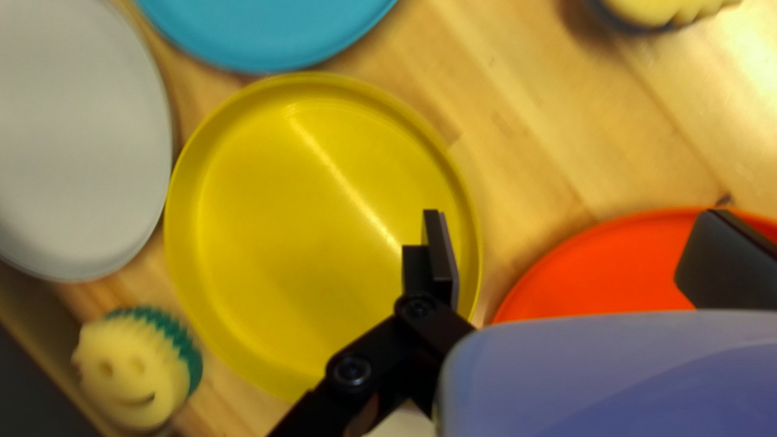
17 centimeters wide hole, the yellow smiley sponge @ <136, 355> pass or not
Answer: yes
So which is further, the yellow smiley sponge @ <136, 355> or the blue plate @ <249, 35>?
Answer: yellow smiley sponge
